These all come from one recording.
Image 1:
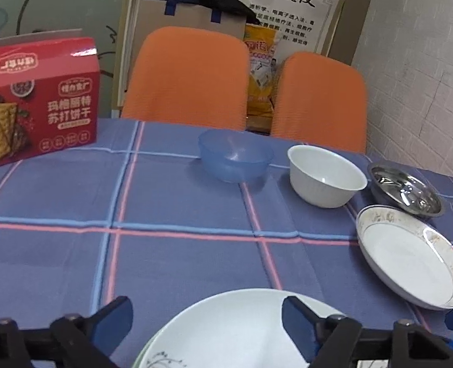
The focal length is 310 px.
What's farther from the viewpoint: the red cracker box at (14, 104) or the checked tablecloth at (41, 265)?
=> the red cracker box
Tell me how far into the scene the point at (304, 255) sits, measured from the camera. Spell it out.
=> thirty-one centimetres
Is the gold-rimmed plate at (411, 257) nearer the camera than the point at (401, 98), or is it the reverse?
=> the gold-rimmed plate at (411, 257)
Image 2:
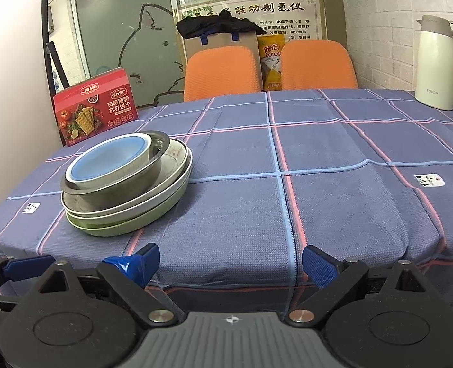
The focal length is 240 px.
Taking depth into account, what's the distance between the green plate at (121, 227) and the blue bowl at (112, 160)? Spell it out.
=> twelve centimetres
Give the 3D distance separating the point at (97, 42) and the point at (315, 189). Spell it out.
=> one hundred ninety-two centimetres
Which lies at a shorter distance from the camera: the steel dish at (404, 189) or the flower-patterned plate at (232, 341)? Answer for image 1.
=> the flower-patterned plate
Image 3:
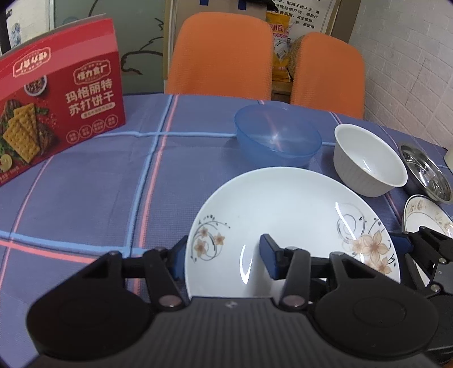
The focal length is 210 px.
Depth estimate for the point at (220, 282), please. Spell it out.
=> thirteen centimetres
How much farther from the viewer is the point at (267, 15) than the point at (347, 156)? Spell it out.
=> sixty centimetres
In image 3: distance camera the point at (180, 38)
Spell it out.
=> fifty-eight centimetres
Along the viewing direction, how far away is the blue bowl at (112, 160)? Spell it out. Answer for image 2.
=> thirty centimetres
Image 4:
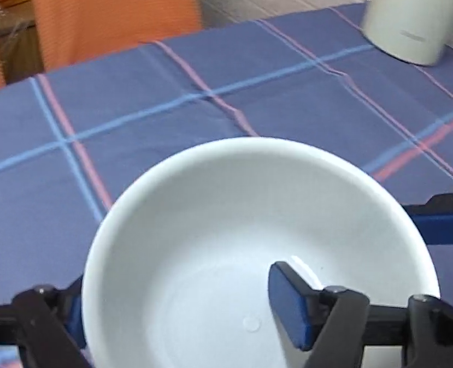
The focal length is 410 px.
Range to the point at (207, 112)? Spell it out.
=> thirty-seven centimetres
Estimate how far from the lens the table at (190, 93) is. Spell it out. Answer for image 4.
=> thirty-nine centimetres
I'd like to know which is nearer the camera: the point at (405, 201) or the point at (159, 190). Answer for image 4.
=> the point at (159, 190)
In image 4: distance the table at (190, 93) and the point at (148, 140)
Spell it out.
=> eight centimetres
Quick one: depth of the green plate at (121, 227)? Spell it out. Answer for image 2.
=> twenty-two centimetres
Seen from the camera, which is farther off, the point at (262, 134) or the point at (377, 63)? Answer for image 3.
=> the point at (377, 63)
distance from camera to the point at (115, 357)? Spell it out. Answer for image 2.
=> four centimetres
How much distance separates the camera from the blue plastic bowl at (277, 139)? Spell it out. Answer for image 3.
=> twenty-seven centimetres
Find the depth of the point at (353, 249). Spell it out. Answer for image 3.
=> seventeen centimetres
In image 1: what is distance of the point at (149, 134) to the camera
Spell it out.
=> forty-eight centimetres
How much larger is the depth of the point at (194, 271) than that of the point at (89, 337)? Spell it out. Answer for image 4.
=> four centimetres
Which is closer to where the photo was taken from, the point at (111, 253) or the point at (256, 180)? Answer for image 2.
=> the point at (111, 253)
